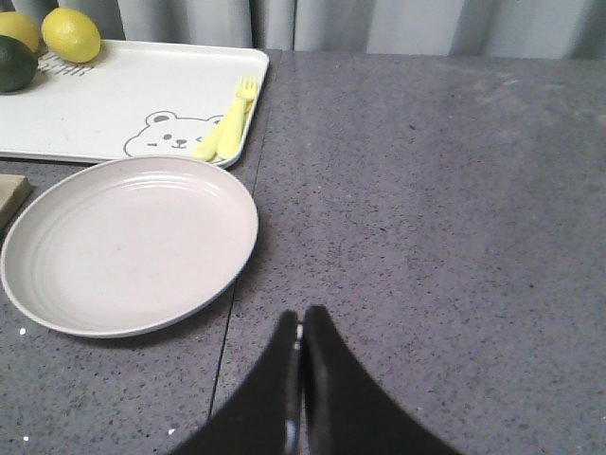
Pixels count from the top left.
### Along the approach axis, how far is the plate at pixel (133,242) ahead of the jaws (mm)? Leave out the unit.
274

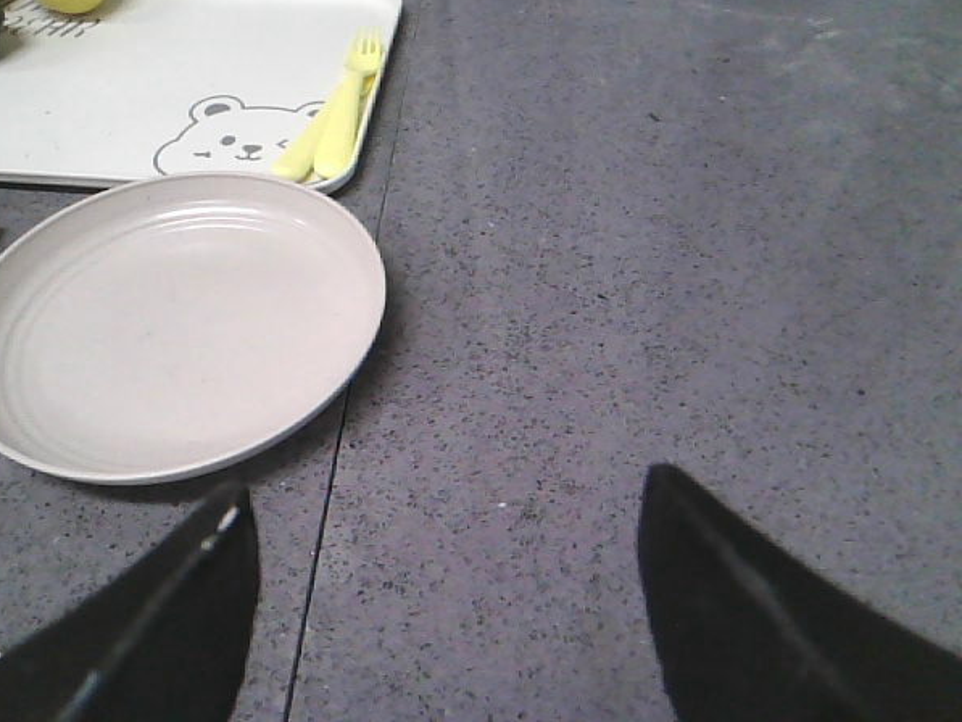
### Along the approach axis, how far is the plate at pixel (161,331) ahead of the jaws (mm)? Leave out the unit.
274

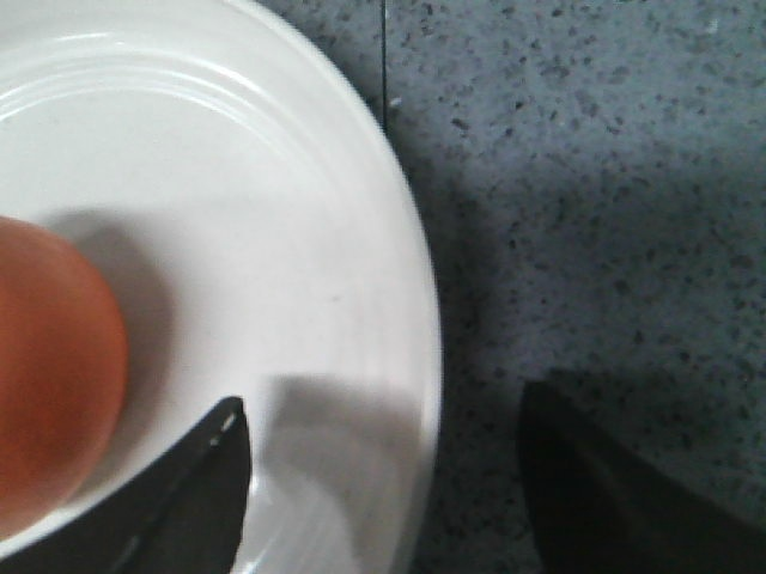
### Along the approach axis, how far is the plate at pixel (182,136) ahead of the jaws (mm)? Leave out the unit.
60

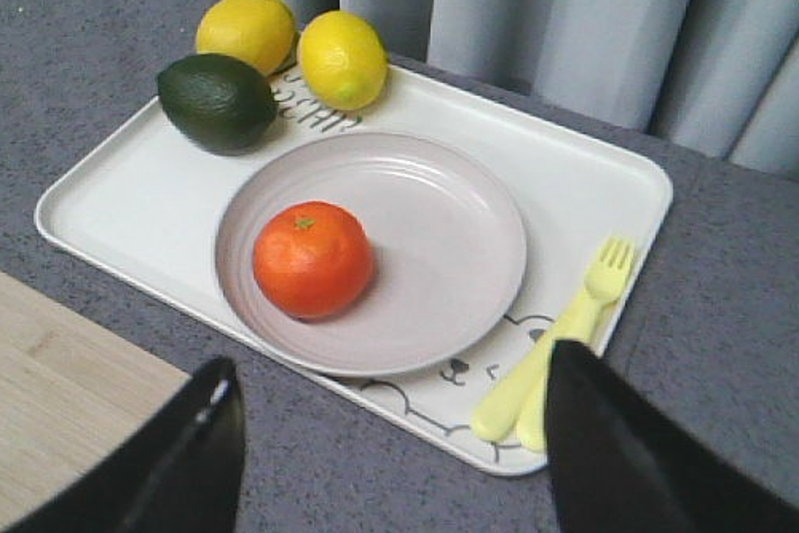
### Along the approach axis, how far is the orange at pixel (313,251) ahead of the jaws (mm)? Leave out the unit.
311

